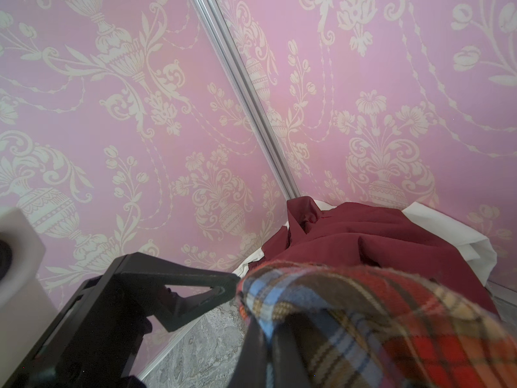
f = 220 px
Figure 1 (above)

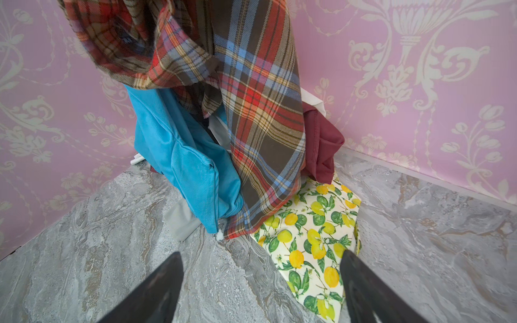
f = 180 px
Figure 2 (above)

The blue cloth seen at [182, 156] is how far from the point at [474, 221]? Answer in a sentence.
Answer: My estimate is 47.6cm.
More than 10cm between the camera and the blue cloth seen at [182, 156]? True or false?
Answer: true
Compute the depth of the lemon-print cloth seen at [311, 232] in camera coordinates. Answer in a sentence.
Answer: The lemon-print cloth seen at [311, 232] sits about 29.2cm away.
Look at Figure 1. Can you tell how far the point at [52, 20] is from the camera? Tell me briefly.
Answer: Close to 37.8cm.
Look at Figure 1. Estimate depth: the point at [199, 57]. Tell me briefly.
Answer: Depth: 50.9cm.
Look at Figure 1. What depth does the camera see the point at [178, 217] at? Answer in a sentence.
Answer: Its depth is about 56.7cm.
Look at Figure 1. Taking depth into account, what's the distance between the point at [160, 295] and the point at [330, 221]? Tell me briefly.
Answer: 34.0cm or so.
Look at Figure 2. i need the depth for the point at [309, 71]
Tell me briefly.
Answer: Looks like 41.7cm.
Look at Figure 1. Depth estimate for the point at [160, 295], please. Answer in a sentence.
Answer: I'd estimate 15.9cm.
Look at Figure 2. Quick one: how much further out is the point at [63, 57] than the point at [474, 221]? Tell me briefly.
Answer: 11.6cm more distance.
